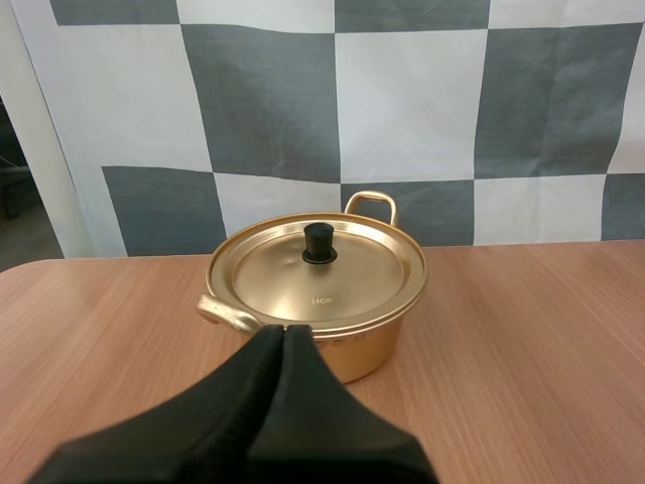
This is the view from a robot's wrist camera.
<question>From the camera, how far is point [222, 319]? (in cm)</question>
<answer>22 cm</answer>
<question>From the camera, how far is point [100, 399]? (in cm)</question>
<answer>28 cm</answer>
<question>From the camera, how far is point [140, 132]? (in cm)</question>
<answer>46 cm</answer>
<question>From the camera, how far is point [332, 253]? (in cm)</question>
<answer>31 cm</answer>
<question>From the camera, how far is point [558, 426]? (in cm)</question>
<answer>25 cm</answer>
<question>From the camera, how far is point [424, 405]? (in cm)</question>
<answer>27 cm</answer>
